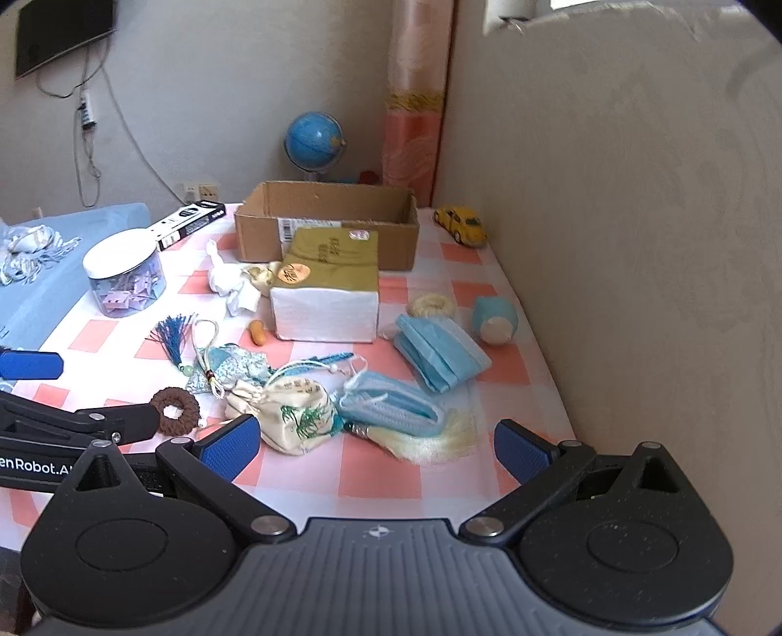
Drawing a vertical divider line midway between the pale tassel and the globe, which side of it is the globe on, left or right?
Left
If a cloth is pulled across the picture starting from the right edge, which gets covered first: the globe or the pale tassel?
The pale tassel
Suppose you list the objects from nearest to farthest relative to the camera. Is the blue soft toy listed earlier than the globe?
Yes
Is this statement true or false: the globe is larger than the yellow toy car in real life?
True
